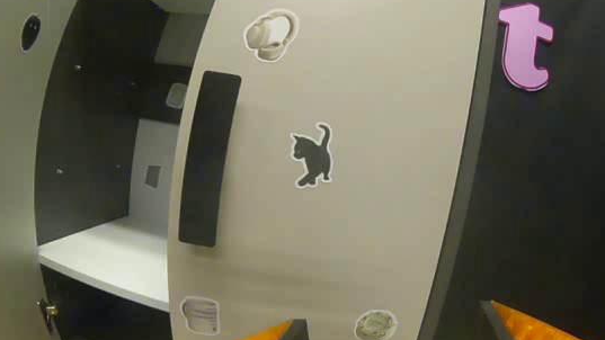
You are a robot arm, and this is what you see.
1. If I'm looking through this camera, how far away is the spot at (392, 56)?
roughly 29.3 cm
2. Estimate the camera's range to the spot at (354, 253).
roughly 31.0 cm
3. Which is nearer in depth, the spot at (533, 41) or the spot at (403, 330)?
the spot at (403, 330)
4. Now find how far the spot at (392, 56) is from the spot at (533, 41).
roughly 79.1 cm
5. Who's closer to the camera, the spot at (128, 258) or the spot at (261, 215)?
the spot at (261, 215)
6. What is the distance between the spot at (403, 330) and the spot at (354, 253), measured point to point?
roughly 12.7 cm
